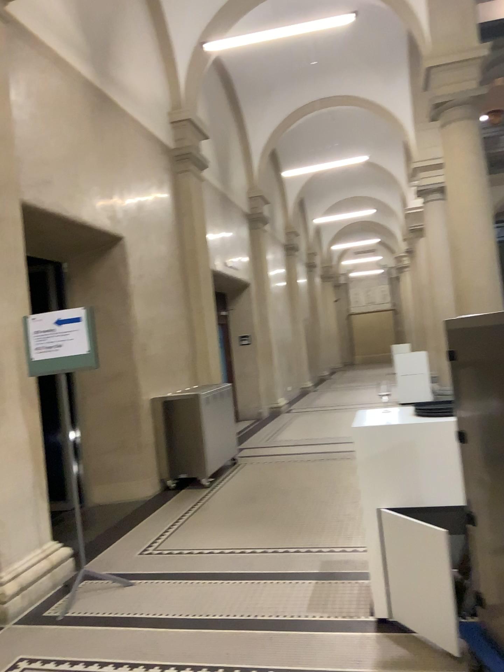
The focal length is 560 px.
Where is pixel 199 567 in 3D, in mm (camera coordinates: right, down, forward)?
(-356, 1552, 3729)

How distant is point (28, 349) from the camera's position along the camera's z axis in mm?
3734

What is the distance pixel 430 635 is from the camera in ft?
8.37

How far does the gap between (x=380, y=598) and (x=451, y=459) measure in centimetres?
81

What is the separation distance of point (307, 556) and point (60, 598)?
5.17 ft

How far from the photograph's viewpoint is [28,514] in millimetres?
3689

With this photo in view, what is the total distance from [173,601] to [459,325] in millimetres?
2330

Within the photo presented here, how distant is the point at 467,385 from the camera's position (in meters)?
2.13

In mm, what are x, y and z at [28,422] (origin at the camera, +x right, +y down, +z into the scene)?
(-1502, 594, 3752)

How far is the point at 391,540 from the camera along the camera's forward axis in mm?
2721

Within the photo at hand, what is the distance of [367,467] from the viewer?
280 centimetres

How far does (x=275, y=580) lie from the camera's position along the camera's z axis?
3416mm

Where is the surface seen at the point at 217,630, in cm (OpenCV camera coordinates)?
(-18, 153, 290)

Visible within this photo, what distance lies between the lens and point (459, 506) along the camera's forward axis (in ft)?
8.74

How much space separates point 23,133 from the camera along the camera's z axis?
171 inches

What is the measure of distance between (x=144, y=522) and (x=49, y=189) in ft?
9.47

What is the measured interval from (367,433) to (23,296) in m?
2.50
